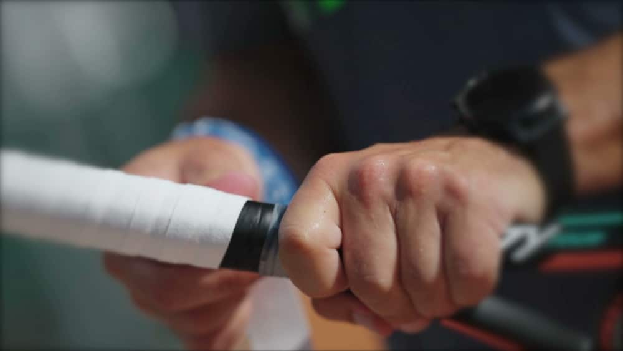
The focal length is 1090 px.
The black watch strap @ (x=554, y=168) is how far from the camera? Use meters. About 0.56 meters.
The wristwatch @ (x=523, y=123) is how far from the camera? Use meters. About 0.52 meters.
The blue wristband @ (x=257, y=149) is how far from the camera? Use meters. About 0.53 meters.
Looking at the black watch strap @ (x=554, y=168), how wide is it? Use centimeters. About 2 centimeters.
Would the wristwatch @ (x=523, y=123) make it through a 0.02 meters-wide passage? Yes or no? No.
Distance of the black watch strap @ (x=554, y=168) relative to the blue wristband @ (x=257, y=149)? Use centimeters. About 15 centimeters.
